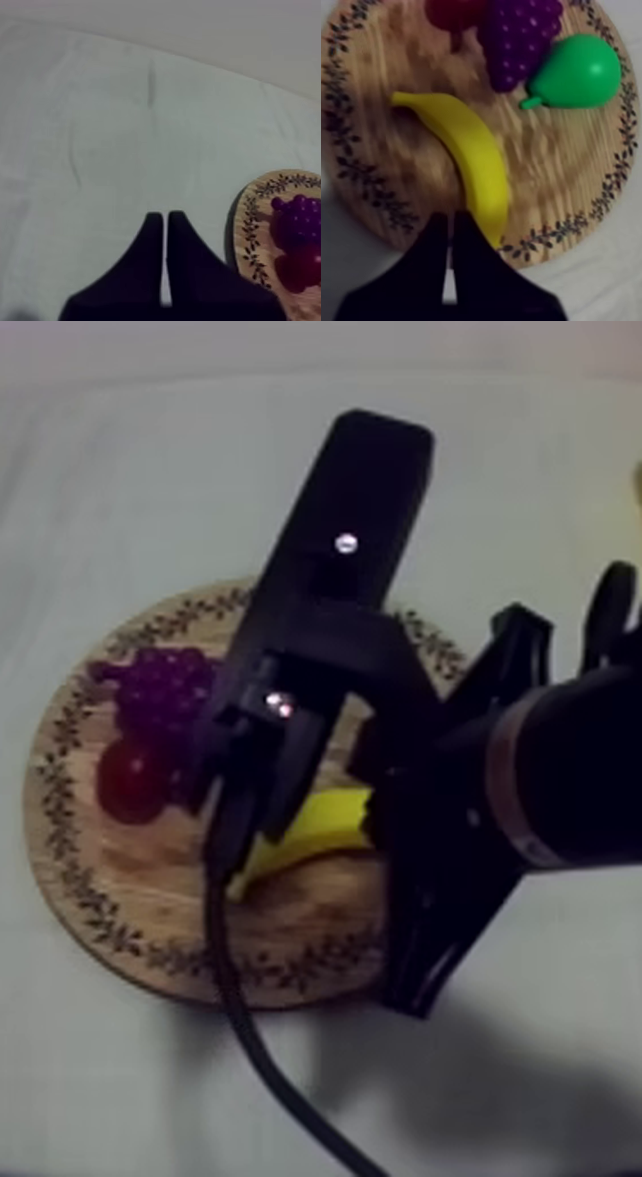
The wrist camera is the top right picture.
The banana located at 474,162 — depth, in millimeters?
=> 227
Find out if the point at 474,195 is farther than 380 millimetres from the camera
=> Nope.
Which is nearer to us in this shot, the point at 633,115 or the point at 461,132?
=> point at 461,132
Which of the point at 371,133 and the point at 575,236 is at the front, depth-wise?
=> point at 371,133
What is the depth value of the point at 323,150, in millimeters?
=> 217
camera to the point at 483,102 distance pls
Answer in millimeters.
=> 268
